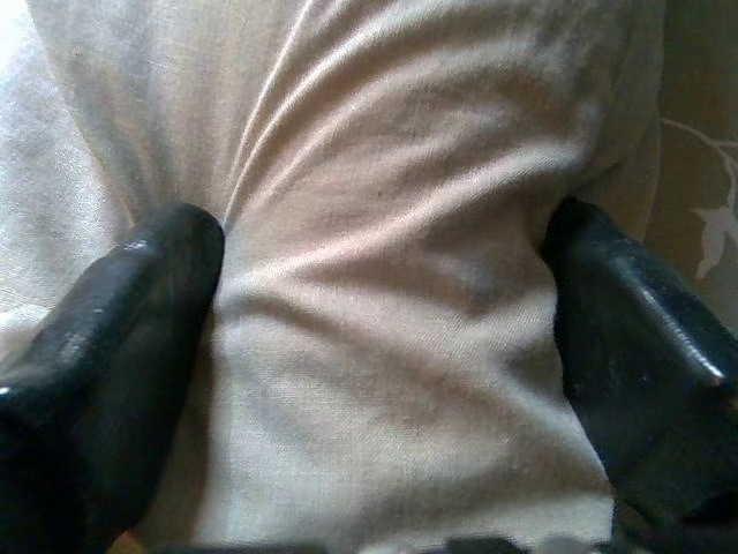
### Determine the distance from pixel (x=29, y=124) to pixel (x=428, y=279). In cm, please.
8.8 centimetres.

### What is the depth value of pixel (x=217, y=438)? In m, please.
0.076 metres.

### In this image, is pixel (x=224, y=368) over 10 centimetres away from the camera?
No.

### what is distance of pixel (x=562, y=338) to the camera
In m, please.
0.081 metres.

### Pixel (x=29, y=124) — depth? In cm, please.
9.3 centimetres.

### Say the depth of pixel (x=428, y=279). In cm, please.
6.9 centimetres.

